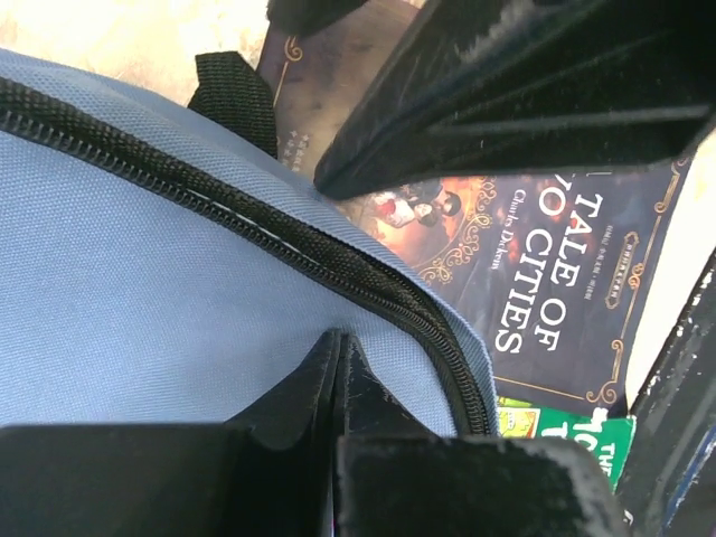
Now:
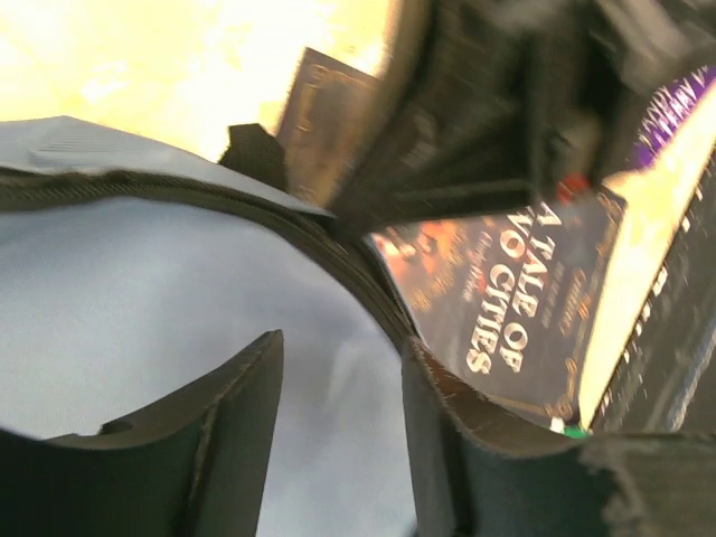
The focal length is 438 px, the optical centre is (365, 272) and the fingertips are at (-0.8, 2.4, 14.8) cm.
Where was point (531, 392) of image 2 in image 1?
[570, 377]
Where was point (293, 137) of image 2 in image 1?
[279, 68]
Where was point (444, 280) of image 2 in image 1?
[468, 245]
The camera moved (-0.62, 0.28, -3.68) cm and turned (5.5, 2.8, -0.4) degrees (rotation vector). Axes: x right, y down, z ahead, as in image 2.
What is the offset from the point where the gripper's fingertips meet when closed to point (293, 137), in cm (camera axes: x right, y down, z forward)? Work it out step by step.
In image 1: (279, 68)
Lens distortion: small
Without the rotation = (279, 68) rotated by (-5.5, -2.8, 0.4) degrees = (262, 115)
Shift in x = 262 − 293 = -31 px
Pixels from centre = 262 − 365 = -103 px
Depth = (focal length × move right − pixels from centre × move ahead) / shift = (438 × (-0.62) − (-103) × (-3.68)) / (-31) = (-271.56 − 379.04) / (-31) = -650.6 / (-31) = 21.0 cm
Right of the camera = (x − centre x) × depth / focal length = (293 − 365) × 21.0 / 438 = -3.5 cm
Down from the camera = (y − centre y) × depth / focal length = (137 − 272) × 21.0 / 438 = -6.5 cm
From the fingertips = (right, down, depth) − fingertips = (-3.5, -6.5, 21.0) − (-0.8, 2.4, 14.8) = (-2.7, -8.9, 6.2) cm
Would closing now pinch that exact spot? no
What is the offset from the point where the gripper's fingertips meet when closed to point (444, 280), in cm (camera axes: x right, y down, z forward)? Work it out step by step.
In image 1: (468, 245)
Lens distortion: small
Without the rotation = (468, 245) rotated by (-5.5, -2.8, 0.4) degrees = (446, 288)
Shift in y = 288 − 280 = 8 px, too small to triangulate
Depth by eye ≈ 23.2 cm
Right of the camera = (x − centre x) × depth / focal length = (444 − 365) × 23.2 / 438 = 4.2 cm
Down from the camera = (y − centre y) × depth / focal length = (280 − 272) × 23.2 / 438 = 0.4 cm
From the fingertips = (right, down, depth) − fingertips = (4.2, 0.4, 23.2) − (-0.8, 2.4, 14.8) = (5.0, -2.0, 8.4) cm
Would closing now pinch that exact spot? no
